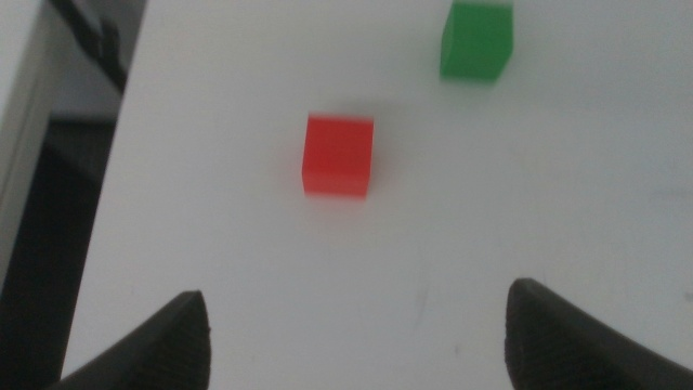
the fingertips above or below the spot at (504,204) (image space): below
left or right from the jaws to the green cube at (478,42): right
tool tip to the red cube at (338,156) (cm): 23.8
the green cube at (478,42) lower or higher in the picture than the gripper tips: higher
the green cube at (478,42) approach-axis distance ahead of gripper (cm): 30.1
